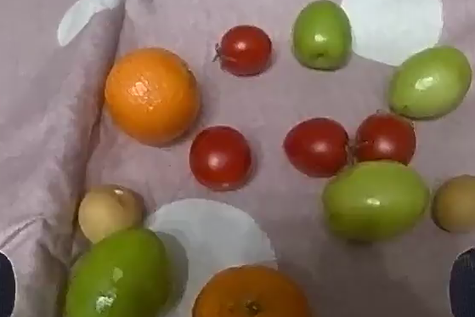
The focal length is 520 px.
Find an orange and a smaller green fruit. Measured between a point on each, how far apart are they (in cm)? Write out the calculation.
Orange: at (151, 99), depth ~ 23.3 cm
Smaller green fruit: at (321, 34), depth ~ 28.1 cm
Gap in the image plane ~ 9.2 cm
Depth gap = 28.1 - 23.3 = 4.8 cm
Straight-line distance = sqrt(gap in the image plane**2 + depth gap**2) = sqrt(9.2**2 + 4.8**2) = 10.4 cm
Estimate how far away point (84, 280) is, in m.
0.177
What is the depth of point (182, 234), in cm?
22.6
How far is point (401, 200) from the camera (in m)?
0.209
